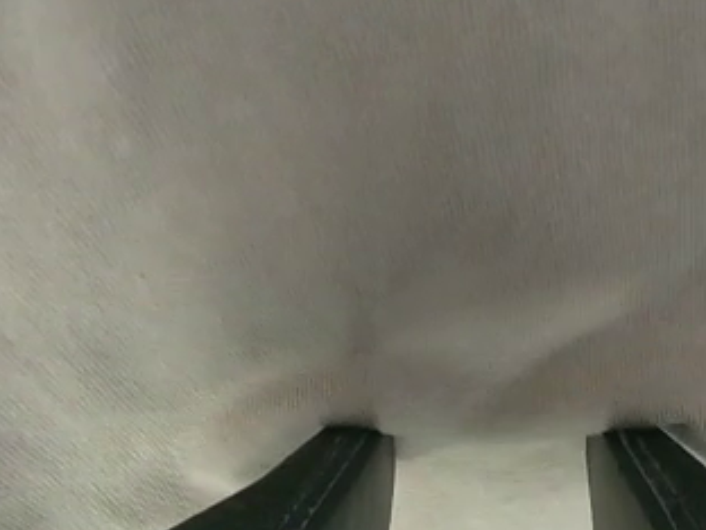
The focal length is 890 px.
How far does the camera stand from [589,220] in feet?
0.37

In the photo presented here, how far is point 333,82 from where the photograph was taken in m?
0.11

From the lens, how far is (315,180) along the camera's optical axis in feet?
0.37

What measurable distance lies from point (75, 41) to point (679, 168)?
0.238ft

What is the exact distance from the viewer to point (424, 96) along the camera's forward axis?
0.346 feet

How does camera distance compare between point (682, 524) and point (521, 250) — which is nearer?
point (682, 524)

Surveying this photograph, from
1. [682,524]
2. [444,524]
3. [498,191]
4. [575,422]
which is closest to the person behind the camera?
[682,524]

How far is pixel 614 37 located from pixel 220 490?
0.09 metres

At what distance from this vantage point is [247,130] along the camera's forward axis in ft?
0.36

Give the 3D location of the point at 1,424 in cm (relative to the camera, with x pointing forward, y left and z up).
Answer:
(13.9, 5.1, -2.4)

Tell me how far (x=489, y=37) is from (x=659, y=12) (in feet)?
0.06

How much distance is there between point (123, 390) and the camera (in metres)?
0.13

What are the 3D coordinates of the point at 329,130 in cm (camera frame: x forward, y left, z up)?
(10.9, 0.2, 1.6)

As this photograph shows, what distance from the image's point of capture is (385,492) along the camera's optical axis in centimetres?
14.0

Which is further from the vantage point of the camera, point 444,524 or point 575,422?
point 444,524

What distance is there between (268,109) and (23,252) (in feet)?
0.13

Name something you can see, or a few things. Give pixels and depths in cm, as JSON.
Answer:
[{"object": "cloth", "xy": [485, 438], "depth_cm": 13.4}]

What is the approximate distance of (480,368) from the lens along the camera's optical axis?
12.6 centimetres
